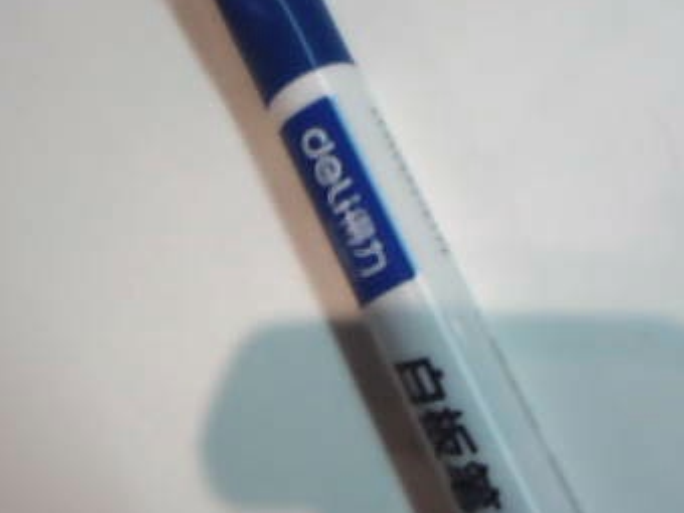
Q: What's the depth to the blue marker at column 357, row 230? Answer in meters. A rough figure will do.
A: 0.13 m from the camera.
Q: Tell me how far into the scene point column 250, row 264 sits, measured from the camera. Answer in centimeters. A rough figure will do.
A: 14 cm, roughly.
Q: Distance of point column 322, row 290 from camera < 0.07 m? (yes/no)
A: No
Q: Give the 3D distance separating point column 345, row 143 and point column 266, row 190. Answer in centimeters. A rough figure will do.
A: ~2 cm
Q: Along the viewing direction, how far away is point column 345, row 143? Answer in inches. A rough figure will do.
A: Estimated at 5 in.
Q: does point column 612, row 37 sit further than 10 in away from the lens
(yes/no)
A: No
